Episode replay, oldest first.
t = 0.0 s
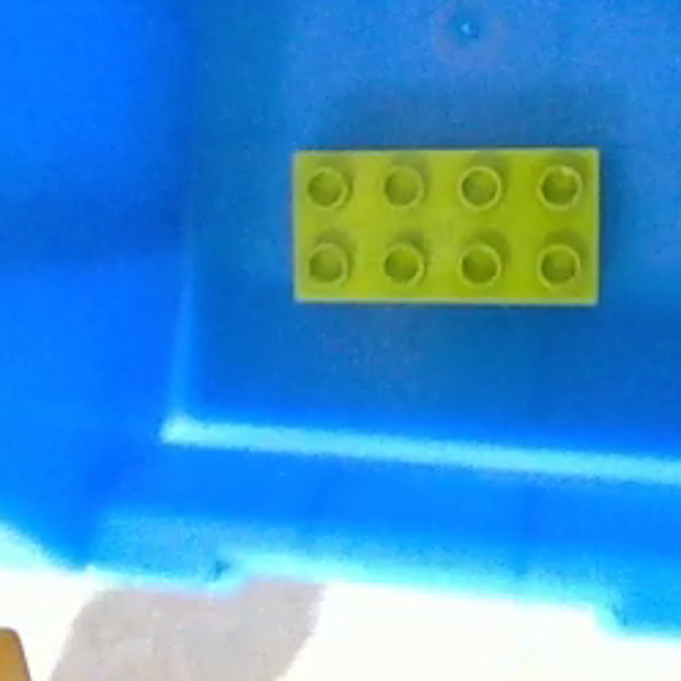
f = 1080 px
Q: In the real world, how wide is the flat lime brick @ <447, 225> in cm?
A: 3.2
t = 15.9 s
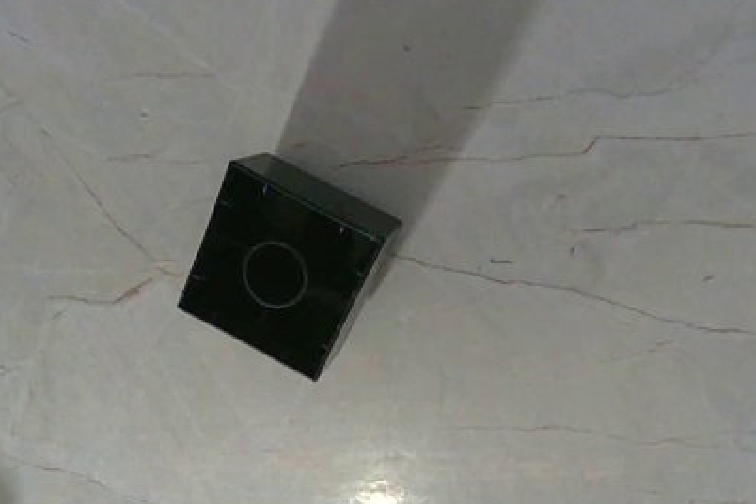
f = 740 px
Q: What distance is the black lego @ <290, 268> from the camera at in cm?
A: 13.9
